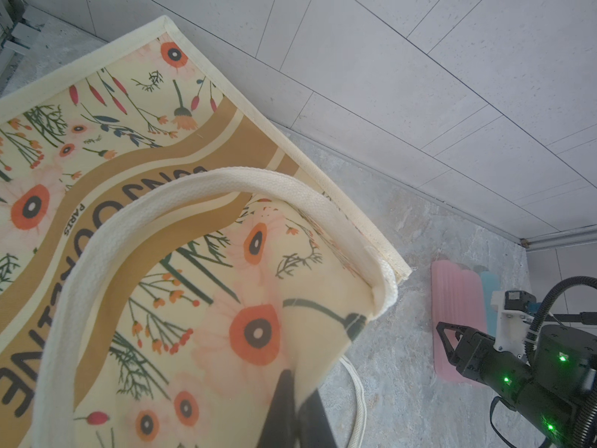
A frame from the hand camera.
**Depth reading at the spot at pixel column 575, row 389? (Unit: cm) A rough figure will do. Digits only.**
27

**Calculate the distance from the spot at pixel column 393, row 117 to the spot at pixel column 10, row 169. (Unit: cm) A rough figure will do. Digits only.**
47

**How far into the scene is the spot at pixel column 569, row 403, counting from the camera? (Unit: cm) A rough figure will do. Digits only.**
28

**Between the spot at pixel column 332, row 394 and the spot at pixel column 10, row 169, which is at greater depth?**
spot at pixel column 332, row 394

